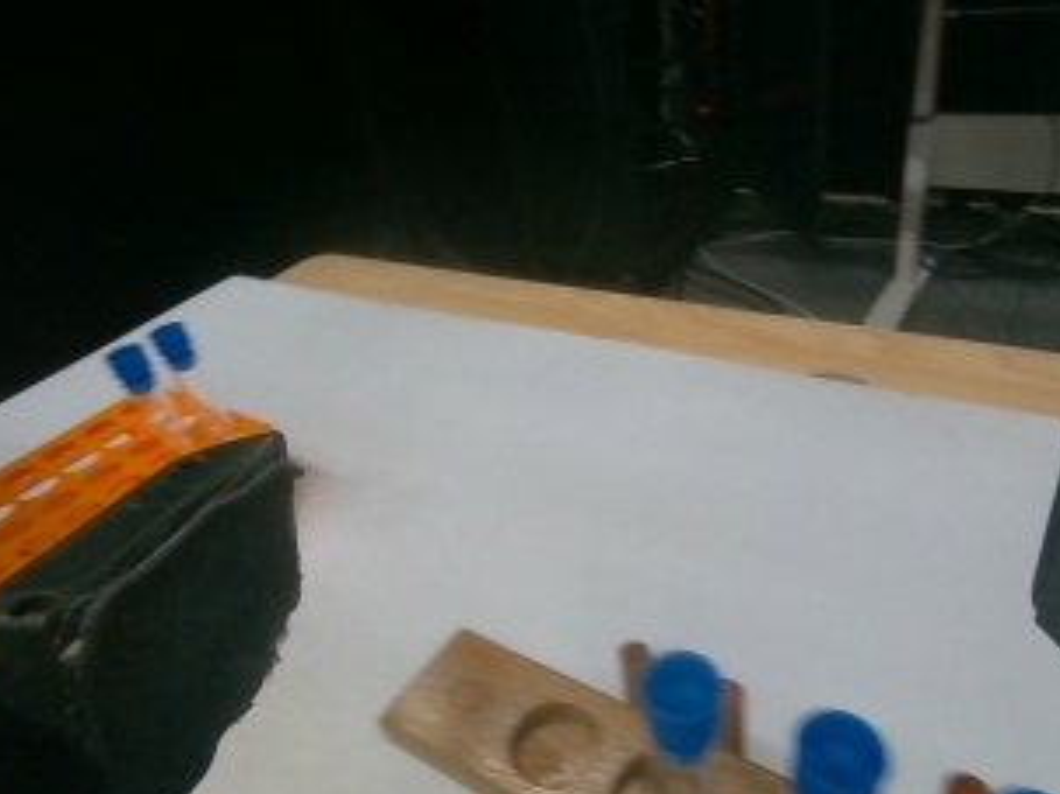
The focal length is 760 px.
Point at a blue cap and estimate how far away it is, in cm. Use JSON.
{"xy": [683, 680], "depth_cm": 14.9}
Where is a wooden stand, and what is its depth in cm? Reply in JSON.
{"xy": [533, 739], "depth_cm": 19.1}
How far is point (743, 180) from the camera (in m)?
2.205
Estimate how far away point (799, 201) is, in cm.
175.3
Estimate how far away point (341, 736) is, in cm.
29.3
